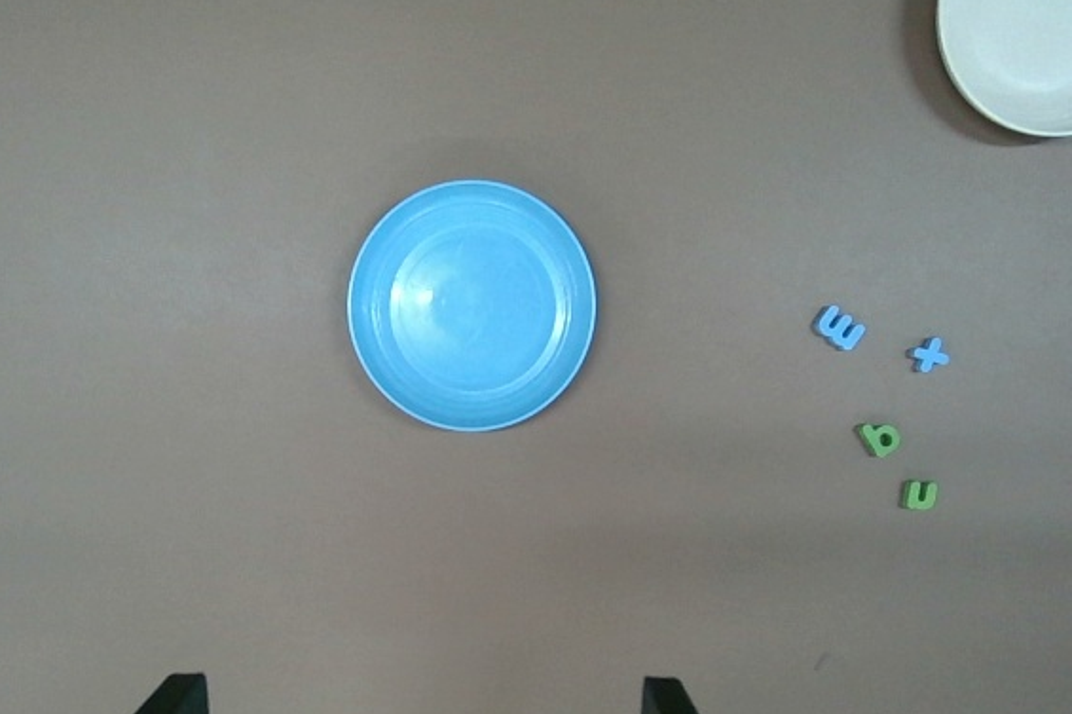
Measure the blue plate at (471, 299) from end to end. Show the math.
Actual size: about 19.8 cm
Edge pixels: (471, 181), (471, 430)
Size in pixels = 430 - 181 = 249 px
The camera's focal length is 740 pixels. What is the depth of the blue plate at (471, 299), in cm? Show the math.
Distance from the camera = focal length * actual size / size in pixels = 740 * 19.8 / 249 = 58.8 cm
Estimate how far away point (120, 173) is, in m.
0.601
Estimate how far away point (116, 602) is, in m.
0.652
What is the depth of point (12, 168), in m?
0.601
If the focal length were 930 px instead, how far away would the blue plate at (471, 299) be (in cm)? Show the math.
Distance from the camera = focal length * actual size / size in pixels = 930 * 19.8 / 249 = 74.0 cm
